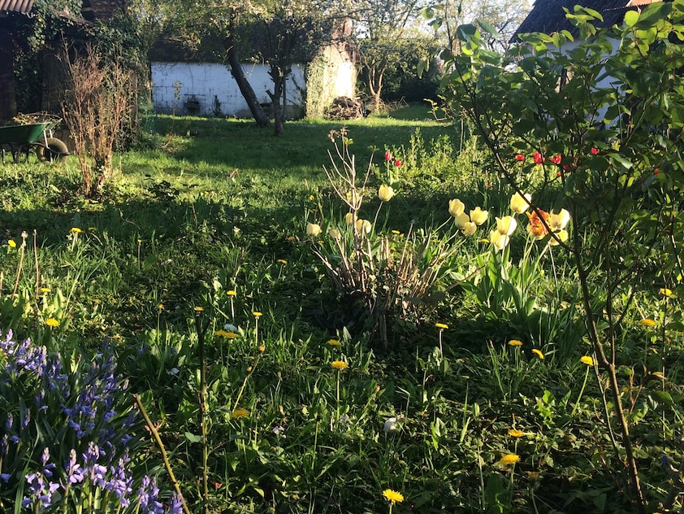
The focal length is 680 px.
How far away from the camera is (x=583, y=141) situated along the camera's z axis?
2035mm

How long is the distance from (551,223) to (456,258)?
5.60 ft

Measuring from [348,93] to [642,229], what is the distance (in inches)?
1241

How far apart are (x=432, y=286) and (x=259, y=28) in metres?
18.0

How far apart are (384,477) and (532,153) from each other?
1300 millimetres

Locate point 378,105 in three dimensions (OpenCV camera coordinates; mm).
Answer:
(1569, -6498, 29704)

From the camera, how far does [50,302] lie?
379 cm

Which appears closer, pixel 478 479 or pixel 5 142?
pixel 478 479

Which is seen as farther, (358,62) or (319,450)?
(358,62)

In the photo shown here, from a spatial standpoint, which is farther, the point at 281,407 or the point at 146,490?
the point at 281,407

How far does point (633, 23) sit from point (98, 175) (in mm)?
6349

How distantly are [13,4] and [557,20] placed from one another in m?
15.0

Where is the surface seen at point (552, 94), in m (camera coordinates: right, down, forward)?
(0.58, -0.45, 1.93)

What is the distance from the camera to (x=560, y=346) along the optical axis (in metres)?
3.52

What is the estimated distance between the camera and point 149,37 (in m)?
18.3

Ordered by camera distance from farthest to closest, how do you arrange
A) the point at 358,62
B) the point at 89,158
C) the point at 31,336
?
the point at 358,62 > the point at 89,158 > the point at 31,336

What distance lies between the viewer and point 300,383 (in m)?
3.14

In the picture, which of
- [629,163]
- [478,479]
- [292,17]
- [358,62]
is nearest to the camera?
[629,163]

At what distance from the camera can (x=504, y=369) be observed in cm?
326

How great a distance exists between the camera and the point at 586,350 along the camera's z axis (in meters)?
3.52

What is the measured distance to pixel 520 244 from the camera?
5.35 meters

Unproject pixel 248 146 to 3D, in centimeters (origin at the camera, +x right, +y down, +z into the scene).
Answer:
(-199, -231, 1439)

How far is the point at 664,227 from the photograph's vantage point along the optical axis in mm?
2182
